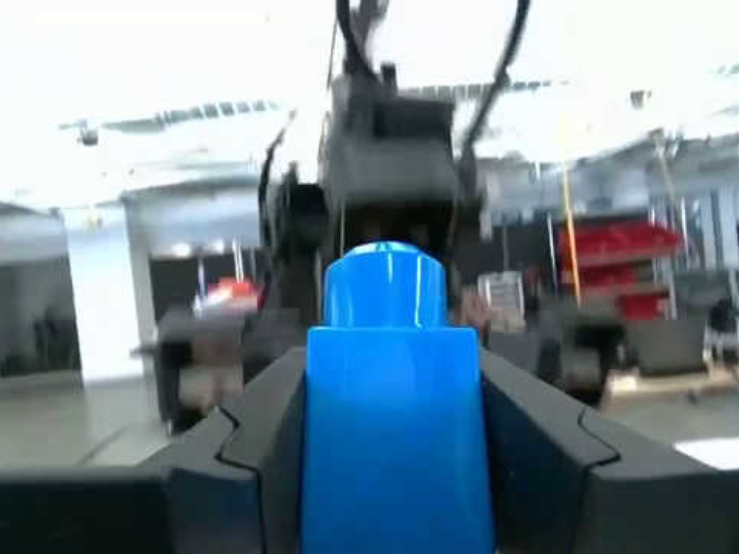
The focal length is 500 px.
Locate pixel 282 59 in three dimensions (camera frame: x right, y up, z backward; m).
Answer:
(-0.626, 1.560, -3.510)

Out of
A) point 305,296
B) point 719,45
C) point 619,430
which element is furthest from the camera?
point 719,45

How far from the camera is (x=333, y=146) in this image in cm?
23.9

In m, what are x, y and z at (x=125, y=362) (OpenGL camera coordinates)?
(-2.351, -0.822, -4.598)

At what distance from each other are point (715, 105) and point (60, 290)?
6.281m

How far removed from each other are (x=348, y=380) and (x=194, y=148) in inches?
186.46

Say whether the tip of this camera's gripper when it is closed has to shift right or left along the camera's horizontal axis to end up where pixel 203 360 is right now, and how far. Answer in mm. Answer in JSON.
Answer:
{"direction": "left", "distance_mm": 68}

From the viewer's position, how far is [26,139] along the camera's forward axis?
3.887 meters

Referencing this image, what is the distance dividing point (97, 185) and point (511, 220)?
396.1 centimetres

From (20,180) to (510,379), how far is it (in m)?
5.538

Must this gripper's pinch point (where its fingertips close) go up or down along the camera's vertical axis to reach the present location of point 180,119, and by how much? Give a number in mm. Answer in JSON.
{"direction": "up", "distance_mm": 1318}

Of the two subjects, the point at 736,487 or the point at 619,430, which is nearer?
the point at 736,487

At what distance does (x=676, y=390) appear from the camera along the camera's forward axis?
2.175 m

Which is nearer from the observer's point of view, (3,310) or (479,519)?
(479,519)

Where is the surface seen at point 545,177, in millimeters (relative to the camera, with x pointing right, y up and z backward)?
(1656, 939, -4813)

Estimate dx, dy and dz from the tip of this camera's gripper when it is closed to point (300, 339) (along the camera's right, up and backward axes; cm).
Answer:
(-3.0, -0.5, -8.3)

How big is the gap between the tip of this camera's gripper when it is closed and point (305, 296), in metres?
0.226

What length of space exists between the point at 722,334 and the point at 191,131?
3.944 meters

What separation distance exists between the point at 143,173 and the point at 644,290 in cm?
477.4

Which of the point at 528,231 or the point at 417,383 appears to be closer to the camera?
the point at 417,383

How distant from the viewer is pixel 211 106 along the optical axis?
390.4cm

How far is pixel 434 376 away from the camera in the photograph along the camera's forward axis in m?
0.088

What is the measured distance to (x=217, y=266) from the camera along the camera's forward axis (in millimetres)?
4701

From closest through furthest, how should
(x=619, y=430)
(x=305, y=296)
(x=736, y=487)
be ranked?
(x=736, y=487) < (x=619, y=430) < (x=305, y=296)

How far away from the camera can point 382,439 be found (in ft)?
0.277

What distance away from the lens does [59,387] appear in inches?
181.67

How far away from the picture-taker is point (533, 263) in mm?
4709
